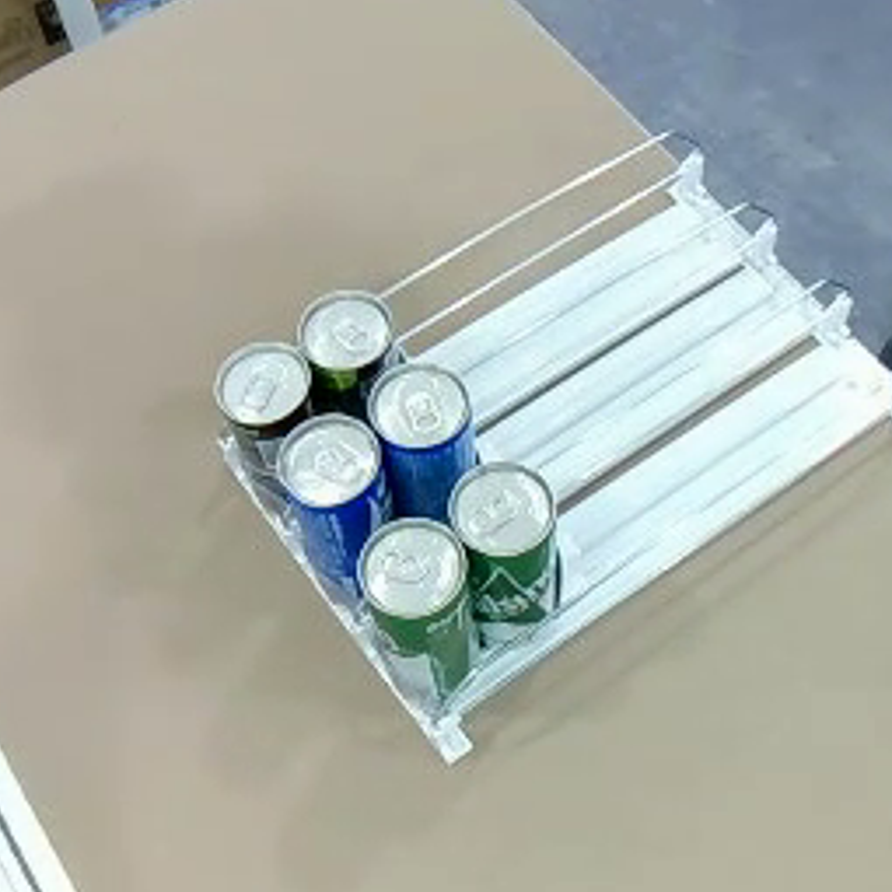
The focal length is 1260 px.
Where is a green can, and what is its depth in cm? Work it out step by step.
Location: (414, 561)
Edge pixels: (371, 617), (465, 608)
Apparent span = sqrt((465 - 371)^2 + (617 - 608)^2) = 94 px
Actual span: about 4.5 cm
Depth = focal length * actual span / apparent span = 1260 * 4.5 / 94 = 60.3 cm
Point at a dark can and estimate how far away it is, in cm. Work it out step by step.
Location: (344, 330)
Edge pixels: (306, 355), (393, 355)
Apparent span = 393 - 306 = 87 px
Actual span: about 4.8 cm
Depth = focal length * actual span / apparent span = 1260 * 4.8 / 87 = 69.5 cm
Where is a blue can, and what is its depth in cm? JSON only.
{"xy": [421, 411], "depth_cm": 62.0}
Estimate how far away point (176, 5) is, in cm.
91.5
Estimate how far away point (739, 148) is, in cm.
202.2
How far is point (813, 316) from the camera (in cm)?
81.8
